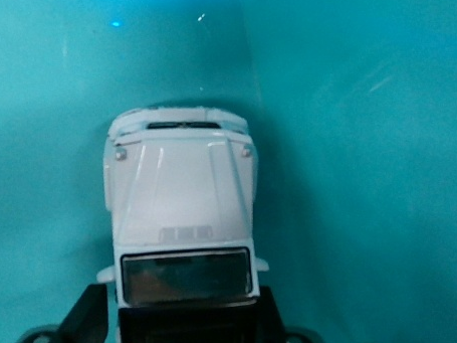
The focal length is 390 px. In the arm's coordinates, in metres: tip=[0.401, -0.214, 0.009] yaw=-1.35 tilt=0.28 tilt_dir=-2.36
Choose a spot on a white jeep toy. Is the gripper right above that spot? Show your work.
White jeep toy: pixel (179, 207)
Going straight down, the gripper lands at: (181, 305)
Offset right in the image ≈ -0.001 m
Offset up in the image ≈ 0.057 m
Image right, in the arm's axes = (cos(yaw), sin(yaw)) = (cos(-1.35), sin(-1.35)) = (0.219, -0.976)
Image up, in the arm's axes = (-sin(yaw), cos(yaw)) = (0.976, 0.219)
Move = offset right · image right + offset up · image up = -0.001 · (0.219, -0.976) + 0.057 · (0.976, 0.219) = (0.055, 0.013) m
New position = tip + move = (0.401, -0.214) + (0.055, 0.013) = (0.456, -0.201) m
Length of the move = √(0.055² + 0.013²) = 0.057 m
Lined up (within 0.02 m)? 0.057 ≥ 0.02, so no
